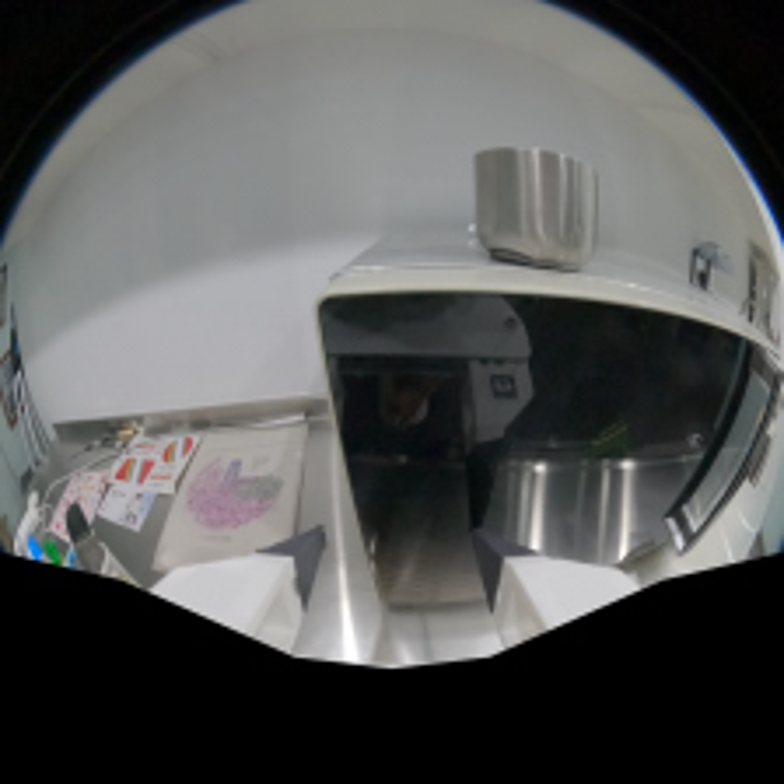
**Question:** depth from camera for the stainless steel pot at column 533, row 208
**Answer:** Estimated at 9.4 centimeters.

